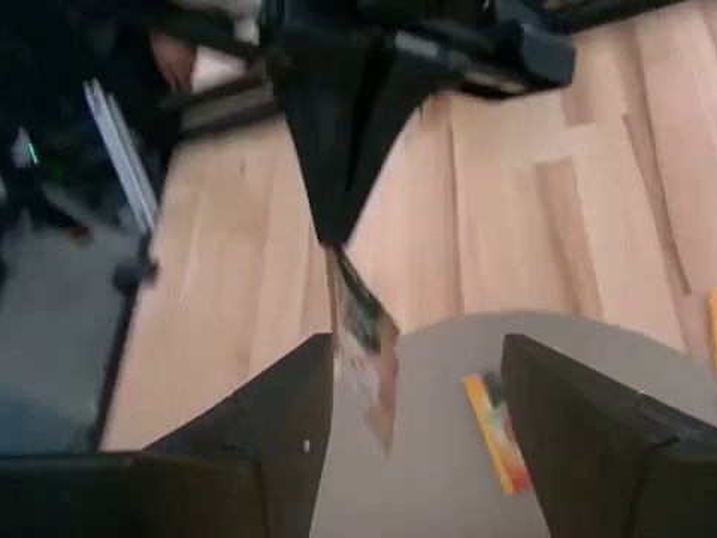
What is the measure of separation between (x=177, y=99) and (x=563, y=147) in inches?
17.46

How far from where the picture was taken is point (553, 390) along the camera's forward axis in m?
0.08

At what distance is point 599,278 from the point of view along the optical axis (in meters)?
0.33

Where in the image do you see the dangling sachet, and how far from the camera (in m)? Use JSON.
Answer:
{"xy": [363, 347], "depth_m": 0.177}

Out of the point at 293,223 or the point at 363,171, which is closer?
the point at 363,171

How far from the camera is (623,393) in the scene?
0.07 m

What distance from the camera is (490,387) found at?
12.61 inches

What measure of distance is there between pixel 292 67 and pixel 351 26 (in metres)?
0.03

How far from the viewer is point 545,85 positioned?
0.20 m

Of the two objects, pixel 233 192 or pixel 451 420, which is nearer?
pixel 451 420

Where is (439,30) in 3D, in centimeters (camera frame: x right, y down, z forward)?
(3.0, -8.9, 17.9)

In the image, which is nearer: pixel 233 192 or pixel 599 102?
pixel 599 102

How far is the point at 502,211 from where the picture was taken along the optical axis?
1.234 feet

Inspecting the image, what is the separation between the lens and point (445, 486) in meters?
0.31

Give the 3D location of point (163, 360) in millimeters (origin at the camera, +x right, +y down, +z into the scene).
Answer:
(-180, 85, 454)

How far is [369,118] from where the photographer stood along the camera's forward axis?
179 millimetres

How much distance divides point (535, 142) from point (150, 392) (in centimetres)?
40.1

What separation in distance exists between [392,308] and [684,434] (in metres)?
0.32
